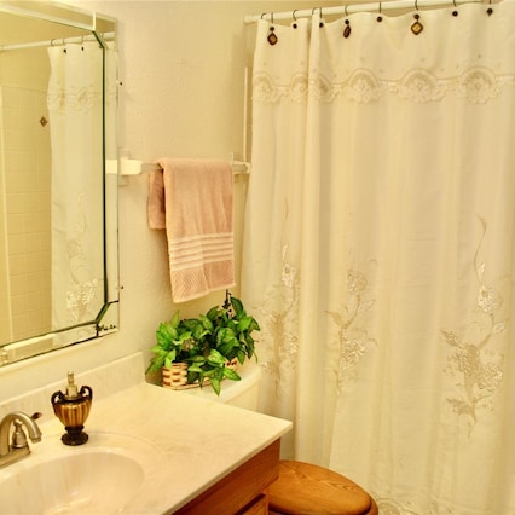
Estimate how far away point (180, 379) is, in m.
1.810
